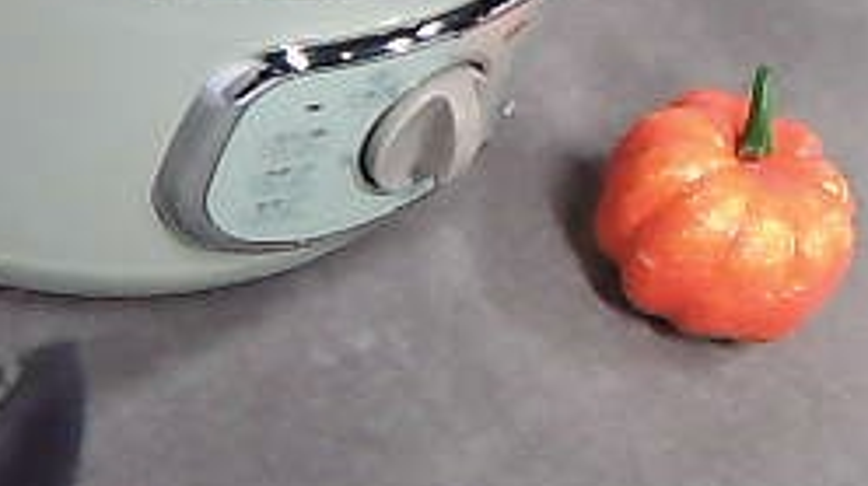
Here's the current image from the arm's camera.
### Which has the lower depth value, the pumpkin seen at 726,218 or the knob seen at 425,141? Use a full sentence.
Of the pumpkin seen at 726,218 and the knob seen at 425,141, nearest the camera position is the knob.

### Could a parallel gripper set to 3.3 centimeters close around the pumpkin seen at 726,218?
No

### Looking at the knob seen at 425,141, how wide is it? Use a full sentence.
To grasp the knob seen at 425,141, the gripper must open about 3.8 centimeters.

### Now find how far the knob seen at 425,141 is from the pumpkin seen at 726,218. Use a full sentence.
Measured in 3D, the distance from the pumpkin seen at 726,218 to the knob seen at 425,141 is 11.8 centimeters.

